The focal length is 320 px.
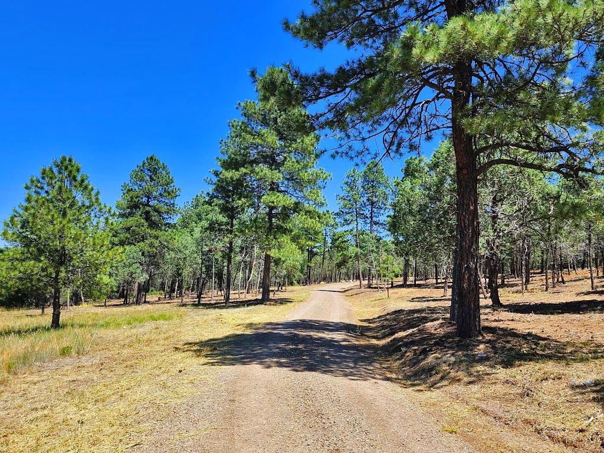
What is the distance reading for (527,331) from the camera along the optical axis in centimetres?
848

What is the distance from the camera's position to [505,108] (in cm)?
607

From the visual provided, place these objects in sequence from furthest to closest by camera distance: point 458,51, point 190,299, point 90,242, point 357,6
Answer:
point 190,299
point 90,242
point 357,6
point 458,51

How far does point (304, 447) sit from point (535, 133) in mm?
7641

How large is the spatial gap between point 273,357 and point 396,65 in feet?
23.5

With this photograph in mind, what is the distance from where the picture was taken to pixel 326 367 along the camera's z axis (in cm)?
719

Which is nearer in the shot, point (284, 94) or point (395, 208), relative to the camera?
point (284, 94)

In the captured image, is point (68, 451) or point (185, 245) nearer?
point (68, 451)

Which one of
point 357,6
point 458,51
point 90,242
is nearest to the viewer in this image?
point 458,51

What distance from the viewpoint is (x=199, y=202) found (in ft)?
141

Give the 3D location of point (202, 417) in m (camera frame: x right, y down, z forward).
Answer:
(-1.41, 2.75, 4.49)

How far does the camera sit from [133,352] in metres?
9.12

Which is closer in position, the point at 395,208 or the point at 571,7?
the point at 571,7

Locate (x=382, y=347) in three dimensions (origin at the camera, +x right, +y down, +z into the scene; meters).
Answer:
(2.58, 3.86, 9.73)

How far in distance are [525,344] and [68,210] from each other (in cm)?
1954

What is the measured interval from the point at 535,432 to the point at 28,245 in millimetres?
19631

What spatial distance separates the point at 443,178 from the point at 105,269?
18476mm

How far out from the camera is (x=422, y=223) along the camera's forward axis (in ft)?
62.1

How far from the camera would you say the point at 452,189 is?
1573 centimetres

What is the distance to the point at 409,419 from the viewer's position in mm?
4504

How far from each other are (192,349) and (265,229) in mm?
12210

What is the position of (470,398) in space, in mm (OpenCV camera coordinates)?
(2878, 2922, 5071)

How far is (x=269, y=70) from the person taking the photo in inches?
359
